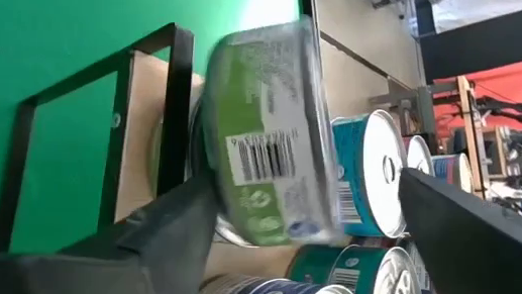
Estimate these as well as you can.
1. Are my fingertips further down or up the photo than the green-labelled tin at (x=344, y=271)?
up
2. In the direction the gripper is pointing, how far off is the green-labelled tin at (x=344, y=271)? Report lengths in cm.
6.1
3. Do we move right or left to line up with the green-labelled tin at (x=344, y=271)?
right
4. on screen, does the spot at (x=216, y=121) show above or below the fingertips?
above
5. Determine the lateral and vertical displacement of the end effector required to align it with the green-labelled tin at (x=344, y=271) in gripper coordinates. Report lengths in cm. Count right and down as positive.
2.4, 9.3
